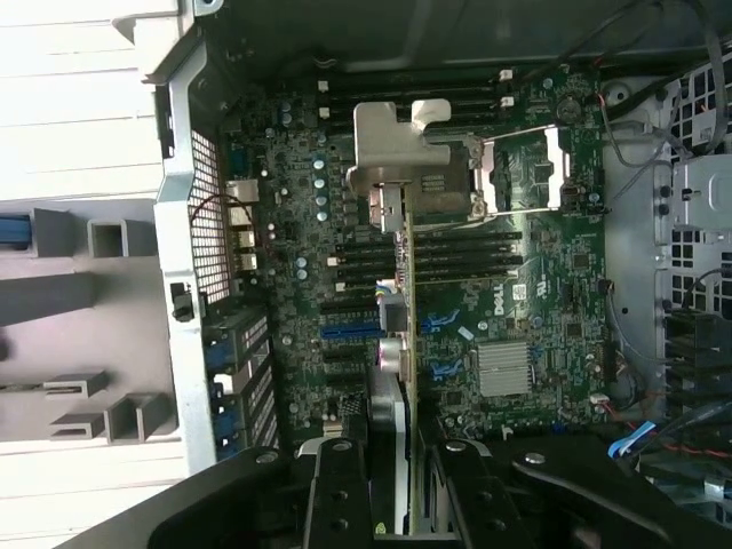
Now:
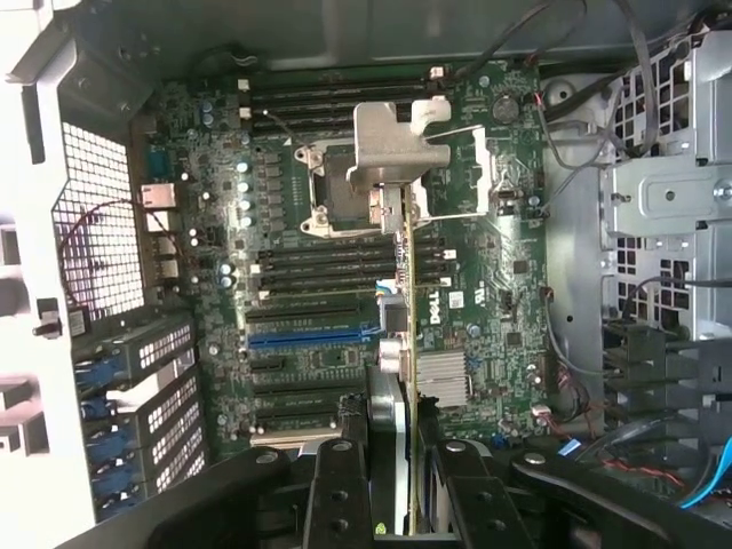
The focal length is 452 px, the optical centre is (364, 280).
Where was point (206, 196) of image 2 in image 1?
[284, 192]
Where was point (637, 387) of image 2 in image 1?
[704, 373]
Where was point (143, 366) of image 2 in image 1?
[244, 351]
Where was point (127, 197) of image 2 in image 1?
[217, 192]
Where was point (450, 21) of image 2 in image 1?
[528, 26]
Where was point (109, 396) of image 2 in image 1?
[216, 379]
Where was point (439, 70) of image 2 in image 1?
[509, 72]
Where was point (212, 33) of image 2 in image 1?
[304, 37]
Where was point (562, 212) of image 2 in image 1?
[619, 208]
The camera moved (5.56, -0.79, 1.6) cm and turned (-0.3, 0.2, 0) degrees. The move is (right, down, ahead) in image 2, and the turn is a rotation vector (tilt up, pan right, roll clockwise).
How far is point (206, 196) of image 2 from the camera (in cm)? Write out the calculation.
Same point in image 1: (284, 192)
Lens distortion: small
Without the rotation = (284, 192) rotated by (0.3, -0.2, 0) degrees = (282, 189)
Parallax in x = 282 - 206 = 76 px
Pixels from centre = 282 - 364 = -82 px
Depth = (focal length · move right - pixels from centre · move ahead) / parallax = (452 · 5.56 - (-82) · 1.6) / 76 = (2513.12 - (-131.2)) / 76 = 2644.32 / 76 = 34.8 cm
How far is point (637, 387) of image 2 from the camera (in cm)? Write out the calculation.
Same point in image 1: (704, 373)
Lens distortion: small
Without the rotation = (704, 373) rotated by (0.3, -0.2, 0) degrees = (701, 370)
Parallax in x = 701 - 637 = 64 px
Pixels from centre = 701 - 364 = 337 px
Depth = (focal length · move right - pixels from centre · move ahead) / parallax = (452 · 5.56 - 337 · 1.6) / 64 = (2513.12 - 539.2) / 64 = 1973.92 / 64 = 30.8 cm
